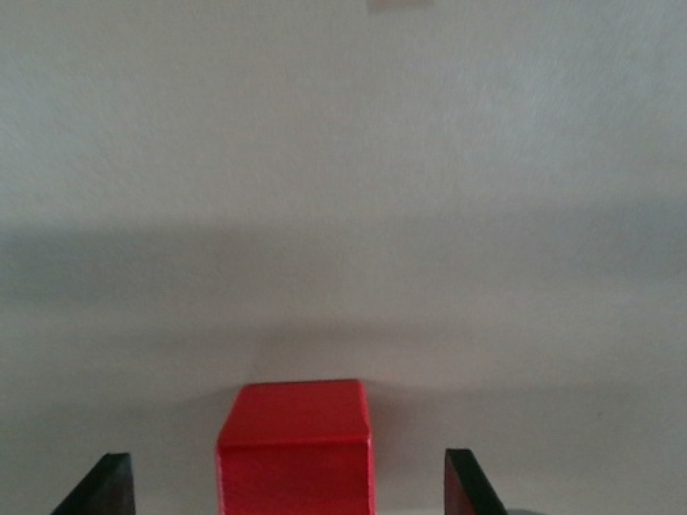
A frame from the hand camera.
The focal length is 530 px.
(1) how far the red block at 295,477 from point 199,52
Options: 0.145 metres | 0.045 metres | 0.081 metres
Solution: 0.145 metres
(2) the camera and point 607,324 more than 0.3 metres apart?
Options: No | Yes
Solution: No
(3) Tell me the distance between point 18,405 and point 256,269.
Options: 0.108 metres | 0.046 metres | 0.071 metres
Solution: 0.108 metres
